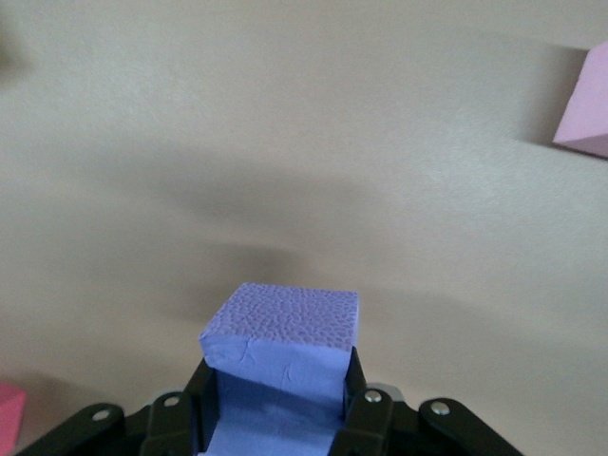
Operator: Is the purple foam cube located at (286, 339) found to the left or right of the purple block located at (583, 127) in this wrist-cam image?
Robot: left
Operator: Looking at the picture, is the purple block located at (583, 127) down or up from the purple foam cube located at (286, 339)? Just say which.
Robot: up
Operator: Is the purple foam cube located at (286, 339) too wide to go between the gripper's fingers at their full opening of 7.4 centimetres?
Robot: no
Operator: With the purple foam cube located at (286, 339) as the destination, does the purple block located at (583, 127) travel closer to the camera or farther from the camera?
Robot: closer
